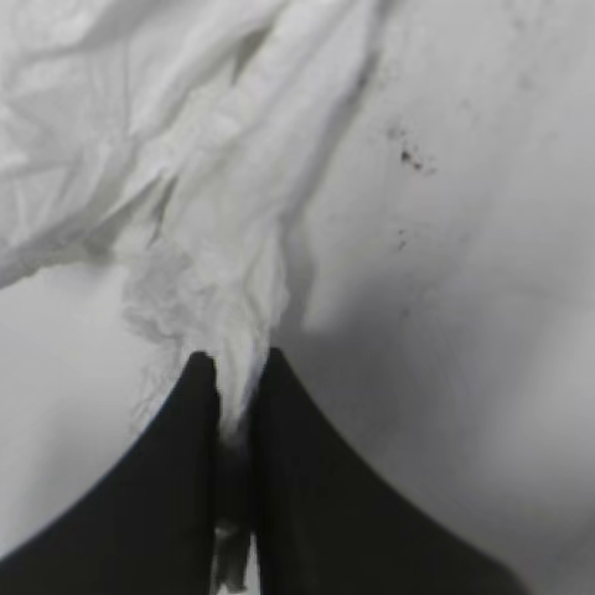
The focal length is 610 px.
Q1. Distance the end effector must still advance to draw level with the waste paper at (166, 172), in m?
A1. ~0.014 m.

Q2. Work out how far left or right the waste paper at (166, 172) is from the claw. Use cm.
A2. Left: 1.3 cm.

